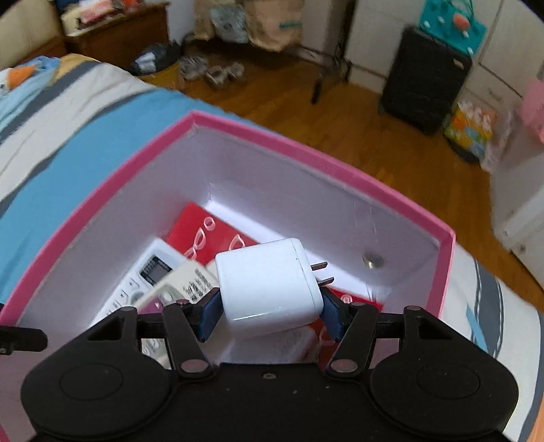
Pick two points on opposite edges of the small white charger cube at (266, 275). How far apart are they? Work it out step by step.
Actual size ≈ 4.8 cm
Endpoints: (260, 244), (278, 331)
Size in the image = √((278 - 260)² + (331 - 244)²) = 89 px
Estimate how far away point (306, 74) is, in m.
1.228
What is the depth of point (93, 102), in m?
0.369
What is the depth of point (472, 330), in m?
0.199
